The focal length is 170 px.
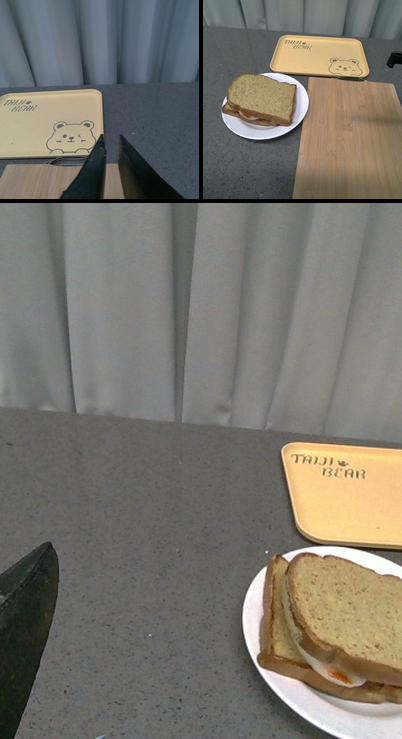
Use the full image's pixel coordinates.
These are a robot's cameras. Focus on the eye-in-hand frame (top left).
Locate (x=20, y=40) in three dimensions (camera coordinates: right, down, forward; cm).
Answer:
(-22.5, -16.8, 46.4)

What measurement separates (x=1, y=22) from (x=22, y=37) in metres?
0.06

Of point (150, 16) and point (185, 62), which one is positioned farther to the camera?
point (185, 62)

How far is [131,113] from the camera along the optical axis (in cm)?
41.7

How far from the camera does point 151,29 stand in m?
0.44

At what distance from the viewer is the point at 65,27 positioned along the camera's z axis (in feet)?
1.41

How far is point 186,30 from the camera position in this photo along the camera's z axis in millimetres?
457

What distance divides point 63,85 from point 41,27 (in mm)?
184

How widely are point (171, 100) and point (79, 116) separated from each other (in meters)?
0.25

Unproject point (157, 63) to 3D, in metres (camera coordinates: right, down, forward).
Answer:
(0.182, -0.112, 0.524)

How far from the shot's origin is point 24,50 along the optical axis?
483mm

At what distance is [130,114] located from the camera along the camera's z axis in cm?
41.5

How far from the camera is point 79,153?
32.3 cm

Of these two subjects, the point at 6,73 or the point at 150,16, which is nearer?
the point at 150,16

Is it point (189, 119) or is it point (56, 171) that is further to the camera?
point (189, 119)

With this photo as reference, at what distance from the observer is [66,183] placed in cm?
26.0

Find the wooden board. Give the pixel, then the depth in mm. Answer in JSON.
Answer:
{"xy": [40, 182], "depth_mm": 263}

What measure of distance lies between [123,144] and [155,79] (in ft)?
1.68
